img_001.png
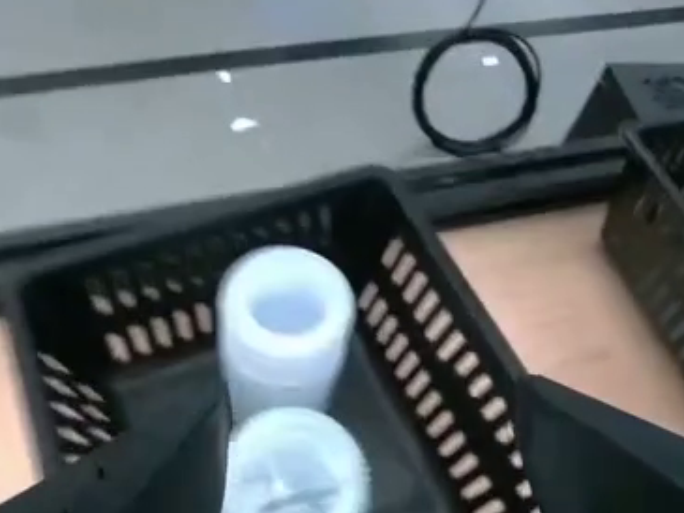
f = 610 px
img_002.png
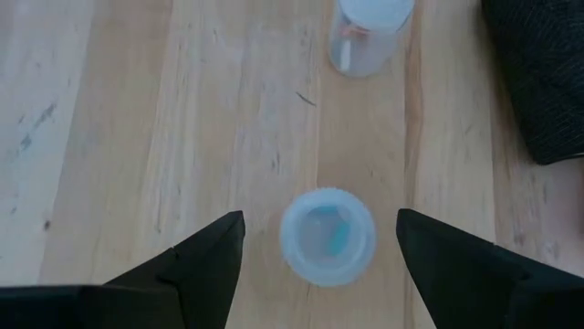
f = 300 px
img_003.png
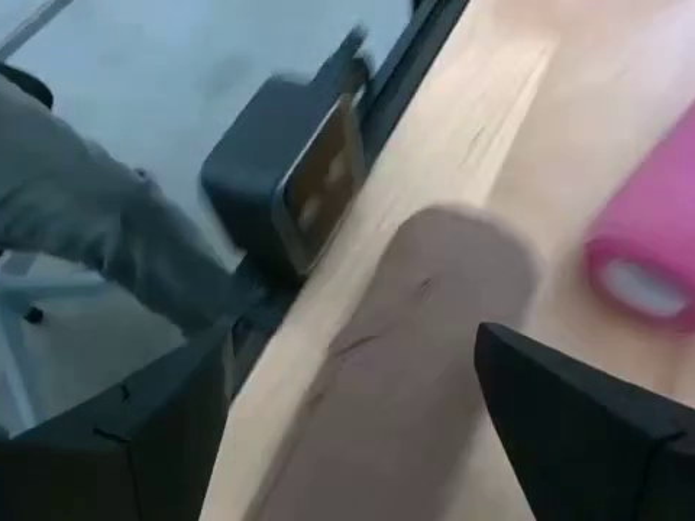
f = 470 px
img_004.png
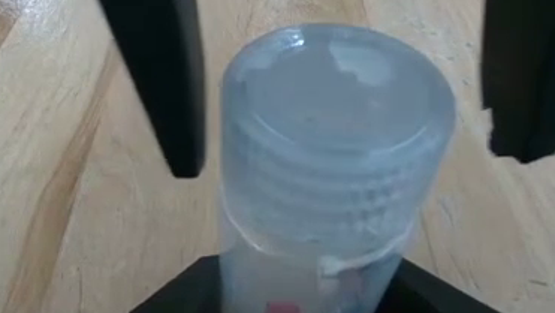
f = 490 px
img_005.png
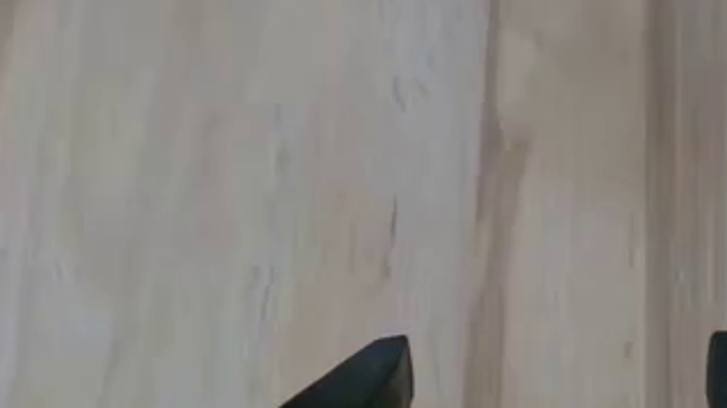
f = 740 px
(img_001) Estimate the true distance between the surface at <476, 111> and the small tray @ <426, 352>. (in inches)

~56.3 inches.

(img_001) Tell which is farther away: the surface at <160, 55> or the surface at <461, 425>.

The surface at <160, 55>.

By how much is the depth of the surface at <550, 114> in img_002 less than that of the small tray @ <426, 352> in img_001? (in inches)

1.7 inches.

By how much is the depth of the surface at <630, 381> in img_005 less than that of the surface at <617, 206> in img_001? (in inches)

1.9 inches.

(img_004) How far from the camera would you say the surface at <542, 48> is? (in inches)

~2.7 inches.

